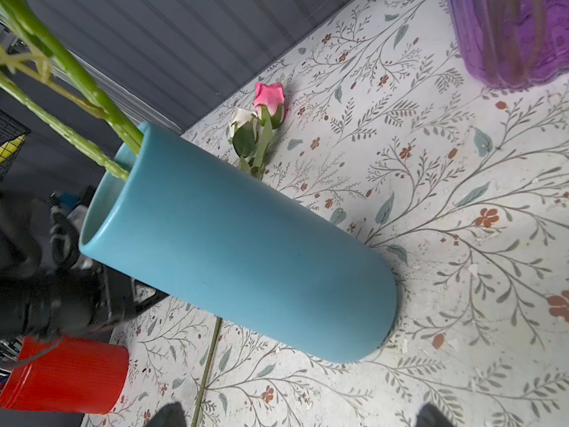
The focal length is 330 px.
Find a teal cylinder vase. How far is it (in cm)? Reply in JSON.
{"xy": [193, 227], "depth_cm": 15.9}
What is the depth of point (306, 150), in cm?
44.5
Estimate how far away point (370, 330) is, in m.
0.246
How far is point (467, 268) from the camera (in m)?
0.247
